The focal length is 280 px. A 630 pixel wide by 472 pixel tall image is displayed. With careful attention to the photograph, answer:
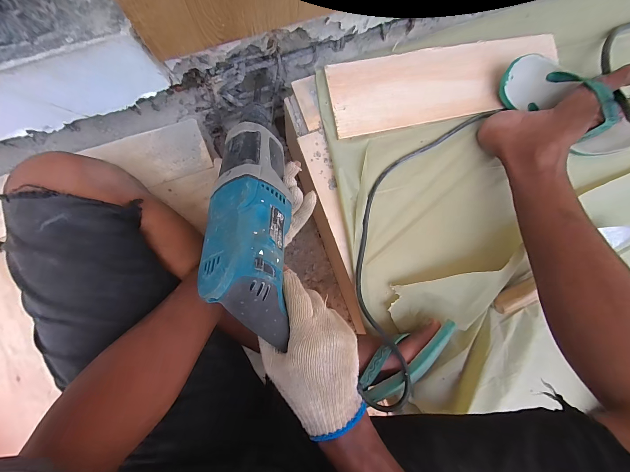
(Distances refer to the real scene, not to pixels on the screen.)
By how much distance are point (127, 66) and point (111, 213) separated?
0.512ft

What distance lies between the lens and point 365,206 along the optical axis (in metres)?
0.46

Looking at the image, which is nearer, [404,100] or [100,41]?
[100,41]

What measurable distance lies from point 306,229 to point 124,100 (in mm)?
440

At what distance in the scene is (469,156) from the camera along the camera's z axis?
1.596ft

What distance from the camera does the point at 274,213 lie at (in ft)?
1.05

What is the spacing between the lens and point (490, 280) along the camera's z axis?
0.43 m

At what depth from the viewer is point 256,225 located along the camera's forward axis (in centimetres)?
29.0

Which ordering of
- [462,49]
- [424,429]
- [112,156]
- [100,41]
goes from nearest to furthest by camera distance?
[100,41]
[424,429]
[112,156]
[462,49]

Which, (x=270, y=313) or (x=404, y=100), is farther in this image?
(x=404, y=100)

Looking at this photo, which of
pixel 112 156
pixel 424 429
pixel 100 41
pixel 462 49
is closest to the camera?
pixel 100 41

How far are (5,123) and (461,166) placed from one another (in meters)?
0.62

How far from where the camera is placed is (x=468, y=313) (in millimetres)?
464

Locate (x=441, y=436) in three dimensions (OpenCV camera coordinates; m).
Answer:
(0.154, 0.243, 0.343)

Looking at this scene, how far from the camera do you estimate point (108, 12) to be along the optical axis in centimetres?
25.4

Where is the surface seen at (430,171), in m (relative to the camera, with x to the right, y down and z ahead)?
(0.197, -0.110, 0.480)

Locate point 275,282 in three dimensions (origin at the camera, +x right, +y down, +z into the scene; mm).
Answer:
(-39, 45, 278)

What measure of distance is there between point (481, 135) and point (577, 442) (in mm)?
421

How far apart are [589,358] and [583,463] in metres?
0.11

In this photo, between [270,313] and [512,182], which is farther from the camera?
[512,182]

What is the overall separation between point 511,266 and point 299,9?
0.44 metres

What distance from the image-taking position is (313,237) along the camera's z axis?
2.303 ft

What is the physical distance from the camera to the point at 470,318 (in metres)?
0.47
